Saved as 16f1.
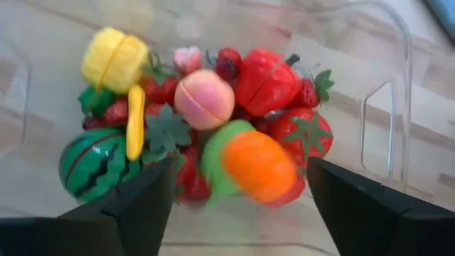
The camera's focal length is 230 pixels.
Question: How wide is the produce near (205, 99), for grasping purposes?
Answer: 47 millimetres

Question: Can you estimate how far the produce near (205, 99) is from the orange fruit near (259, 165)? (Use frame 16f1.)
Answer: 71 millimetres

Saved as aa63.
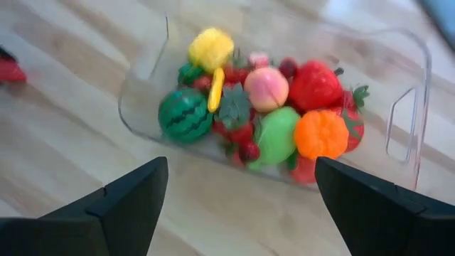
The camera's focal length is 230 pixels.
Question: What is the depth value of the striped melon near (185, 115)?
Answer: 240 millimetres

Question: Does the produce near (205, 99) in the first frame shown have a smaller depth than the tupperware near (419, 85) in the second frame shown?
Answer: yep

